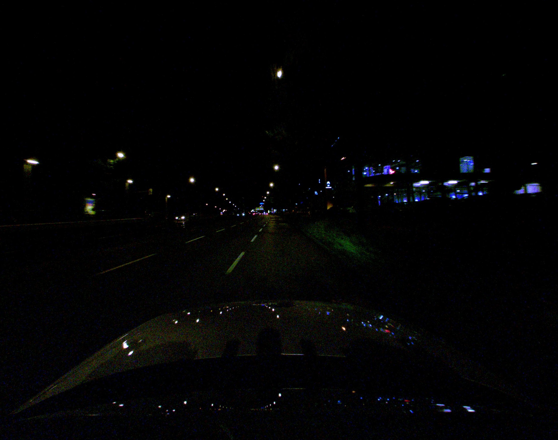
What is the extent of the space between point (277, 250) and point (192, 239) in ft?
18.6

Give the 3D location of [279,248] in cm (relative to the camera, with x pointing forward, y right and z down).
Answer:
(942, 0, 112)

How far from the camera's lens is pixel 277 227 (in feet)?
71.7

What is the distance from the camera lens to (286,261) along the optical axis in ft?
23.6

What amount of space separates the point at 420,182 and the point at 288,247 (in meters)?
43.8

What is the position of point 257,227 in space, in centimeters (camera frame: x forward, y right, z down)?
(2181, -197, 65)

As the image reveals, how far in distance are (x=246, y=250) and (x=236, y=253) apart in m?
0.68

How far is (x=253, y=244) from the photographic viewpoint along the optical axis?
35.3 feet

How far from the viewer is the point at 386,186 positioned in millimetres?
49236

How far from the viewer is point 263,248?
9.57m

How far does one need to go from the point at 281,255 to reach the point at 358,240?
2559mm

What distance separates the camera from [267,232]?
16.7 m

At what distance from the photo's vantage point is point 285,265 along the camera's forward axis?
6651 millimetres

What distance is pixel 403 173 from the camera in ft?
121

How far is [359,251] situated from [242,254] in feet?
12.9

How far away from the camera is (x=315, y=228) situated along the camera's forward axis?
13.4 meters

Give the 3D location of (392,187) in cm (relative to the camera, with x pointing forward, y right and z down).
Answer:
(4709, 2190, -630)
